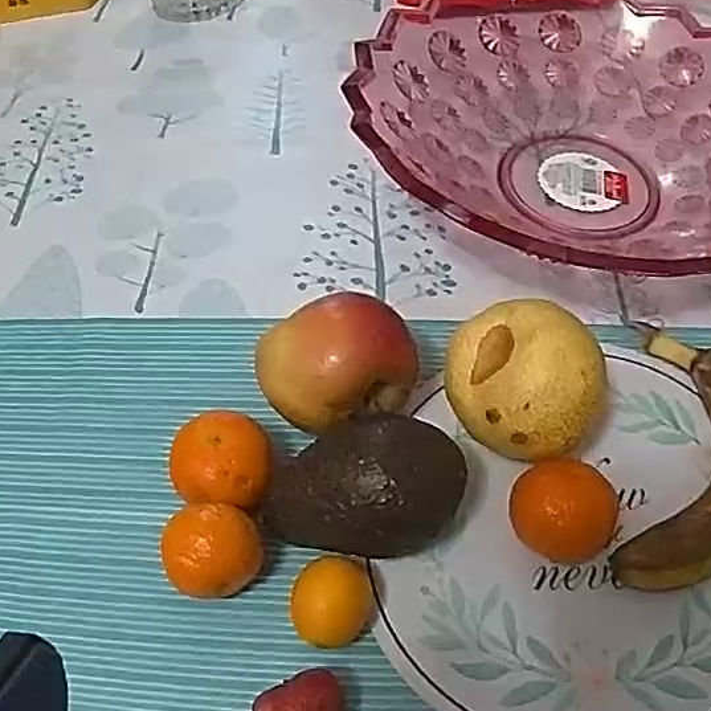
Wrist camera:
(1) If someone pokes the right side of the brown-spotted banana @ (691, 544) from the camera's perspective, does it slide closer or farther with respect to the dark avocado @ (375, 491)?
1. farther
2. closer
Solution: 2
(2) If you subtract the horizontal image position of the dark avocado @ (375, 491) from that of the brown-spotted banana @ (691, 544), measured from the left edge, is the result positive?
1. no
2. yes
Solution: 2
